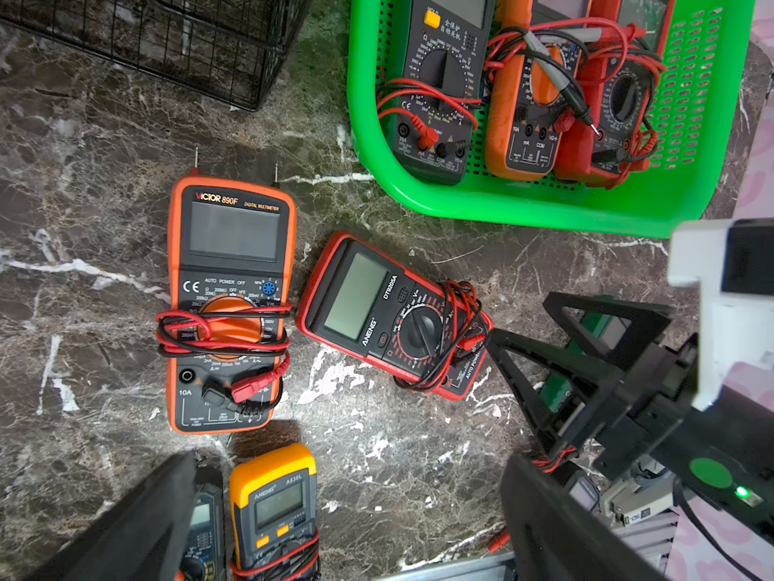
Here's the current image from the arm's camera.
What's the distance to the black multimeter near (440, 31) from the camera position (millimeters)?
I'd estimate 250 mm.
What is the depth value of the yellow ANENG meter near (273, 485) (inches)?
Approximately 10.1 in.
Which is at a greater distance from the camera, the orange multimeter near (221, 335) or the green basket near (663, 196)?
Looks like the green basket.
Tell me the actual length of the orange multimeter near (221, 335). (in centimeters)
About 16.7 cm.
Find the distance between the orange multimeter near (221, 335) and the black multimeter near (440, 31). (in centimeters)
Around 26.8 cm.
